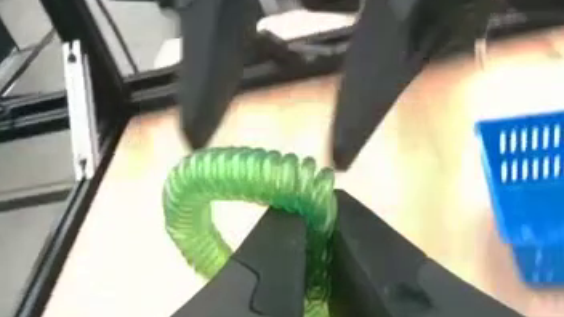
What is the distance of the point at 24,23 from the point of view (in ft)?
11.39

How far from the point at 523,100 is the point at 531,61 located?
0.07 metres

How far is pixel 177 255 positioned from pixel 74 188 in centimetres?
19.6

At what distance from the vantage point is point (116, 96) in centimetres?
67.0

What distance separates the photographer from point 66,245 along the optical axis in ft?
1.64

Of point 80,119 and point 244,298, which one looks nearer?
point 244,298

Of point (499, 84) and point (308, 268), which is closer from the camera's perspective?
point (308, 268)

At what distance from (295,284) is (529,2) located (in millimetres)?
159

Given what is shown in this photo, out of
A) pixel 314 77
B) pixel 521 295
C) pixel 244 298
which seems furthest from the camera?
pixel 314 77

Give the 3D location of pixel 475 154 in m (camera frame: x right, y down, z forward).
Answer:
(0.164, -0.004, 0.448)

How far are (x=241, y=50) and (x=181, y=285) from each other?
30.1cm

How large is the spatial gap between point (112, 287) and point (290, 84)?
32.0cm

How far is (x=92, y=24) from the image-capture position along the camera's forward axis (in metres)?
0.62

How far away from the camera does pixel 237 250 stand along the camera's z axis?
0.252 feet

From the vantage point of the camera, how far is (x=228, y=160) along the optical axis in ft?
0.33

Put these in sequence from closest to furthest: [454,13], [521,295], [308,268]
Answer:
1. [308,268]
2. [454,13]
3. [521,295]

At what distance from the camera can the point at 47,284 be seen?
45.8cm

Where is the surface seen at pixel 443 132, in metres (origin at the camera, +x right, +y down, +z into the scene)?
(0.148, -0.025, 0.484)

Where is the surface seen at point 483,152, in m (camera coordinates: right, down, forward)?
(0.139, -0.004, 0.364)

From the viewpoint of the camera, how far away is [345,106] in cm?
12.5

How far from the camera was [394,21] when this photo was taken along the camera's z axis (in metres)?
0.13

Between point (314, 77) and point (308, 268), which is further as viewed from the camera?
point (314, 77)

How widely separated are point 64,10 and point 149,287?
359 millimetres
